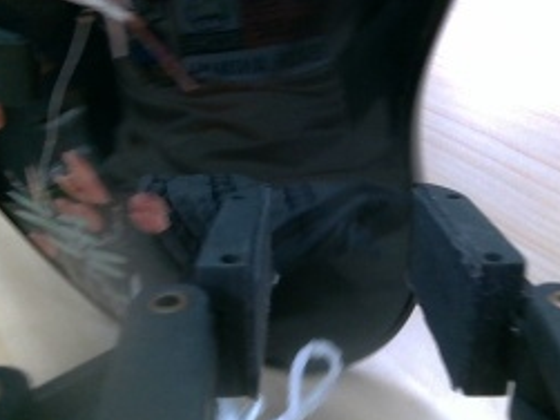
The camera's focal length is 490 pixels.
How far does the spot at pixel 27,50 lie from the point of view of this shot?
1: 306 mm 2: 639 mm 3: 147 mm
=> 3
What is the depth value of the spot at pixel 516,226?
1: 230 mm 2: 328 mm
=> 1
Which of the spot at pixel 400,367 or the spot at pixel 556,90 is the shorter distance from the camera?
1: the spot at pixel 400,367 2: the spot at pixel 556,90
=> 1
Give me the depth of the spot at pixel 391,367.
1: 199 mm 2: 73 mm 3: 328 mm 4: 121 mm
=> 1
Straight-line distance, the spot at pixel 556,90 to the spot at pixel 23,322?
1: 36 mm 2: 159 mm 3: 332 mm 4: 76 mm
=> 3
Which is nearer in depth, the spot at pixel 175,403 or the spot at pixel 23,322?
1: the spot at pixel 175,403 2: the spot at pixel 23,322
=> 1
